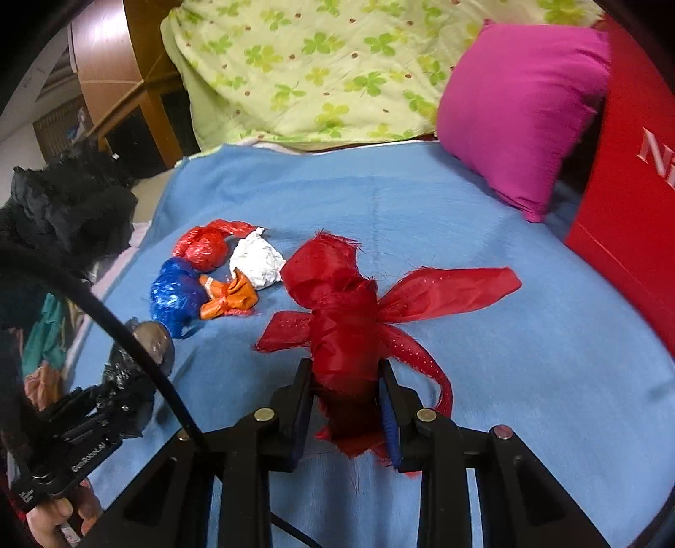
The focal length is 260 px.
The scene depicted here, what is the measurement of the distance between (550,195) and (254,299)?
0.394m

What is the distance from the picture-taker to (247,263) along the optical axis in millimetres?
250

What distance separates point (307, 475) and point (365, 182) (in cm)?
39.1

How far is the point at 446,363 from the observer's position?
17.8 centimetres

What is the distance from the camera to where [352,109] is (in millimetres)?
586

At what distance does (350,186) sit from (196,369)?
33.1 centimetres

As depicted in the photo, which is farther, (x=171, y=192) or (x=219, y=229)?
(x=171, y=192)

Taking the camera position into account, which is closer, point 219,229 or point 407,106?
point 219,229

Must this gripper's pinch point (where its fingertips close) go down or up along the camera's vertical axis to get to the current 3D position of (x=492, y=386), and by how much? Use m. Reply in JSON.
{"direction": "down", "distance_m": 0.028}

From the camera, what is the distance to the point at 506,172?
0.271m

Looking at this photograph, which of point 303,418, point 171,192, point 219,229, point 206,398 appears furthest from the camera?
point 171,192

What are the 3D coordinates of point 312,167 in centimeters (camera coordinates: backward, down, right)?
(-49.4, -27.5, -6.1)

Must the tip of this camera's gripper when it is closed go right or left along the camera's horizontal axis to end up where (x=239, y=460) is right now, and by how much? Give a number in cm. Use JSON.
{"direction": "left", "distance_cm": 2.8}

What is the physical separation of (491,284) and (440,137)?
1.489ft

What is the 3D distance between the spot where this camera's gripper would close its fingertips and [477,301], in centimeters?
8.8

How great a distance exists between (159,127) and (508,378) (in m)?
1.112

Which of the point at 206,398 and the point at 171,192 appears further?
the point at 171,192

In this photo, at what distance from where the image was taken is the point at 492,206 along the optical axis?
29.1cm

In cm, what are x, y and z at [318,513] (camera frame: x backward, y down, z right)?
(-12.6, 14.1, -1.5)

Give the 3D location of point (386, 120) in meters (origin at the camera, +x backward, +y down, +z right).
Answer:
(-0.585, -0.489, 0.123)

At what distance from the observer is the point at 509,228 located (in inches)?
10.13

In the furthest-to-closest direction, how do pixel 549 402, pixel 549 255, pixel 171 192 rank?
pixel 171 192 > pixel 549 255 > pixel 549 402

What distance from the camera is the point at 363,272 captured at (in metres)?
0.250

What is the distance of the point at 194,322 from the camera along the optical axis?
10.40 inches

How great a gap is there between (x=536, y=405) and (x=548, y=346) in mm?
56

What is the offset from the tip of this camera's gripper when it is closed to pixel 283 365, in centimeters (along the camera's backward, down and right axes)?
(-7.6, 1.9, -4.9)

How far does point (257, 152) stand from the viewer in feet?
1.700
